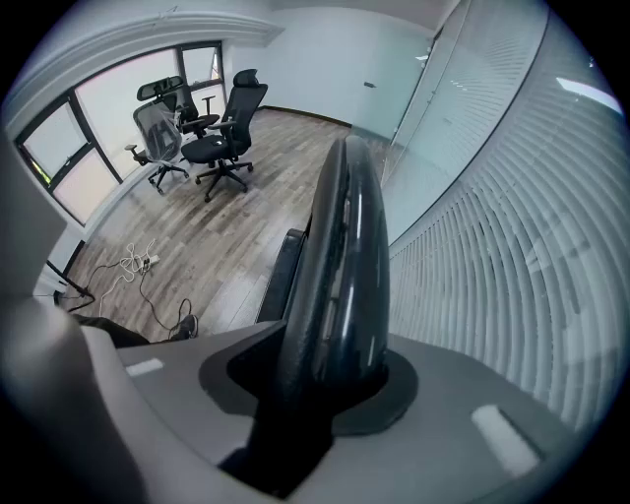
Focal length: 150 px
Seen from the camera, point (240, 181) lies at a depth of 1350 millimetres.
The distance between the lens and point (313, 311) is 65 millimetres.
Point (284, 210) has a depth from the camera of 1346 millimetres.
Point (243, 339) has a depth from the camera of 62 millimetres.
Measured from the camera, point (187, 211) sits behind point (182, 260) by 243 millimetres.
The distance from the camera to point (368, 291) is 62 millimetres.
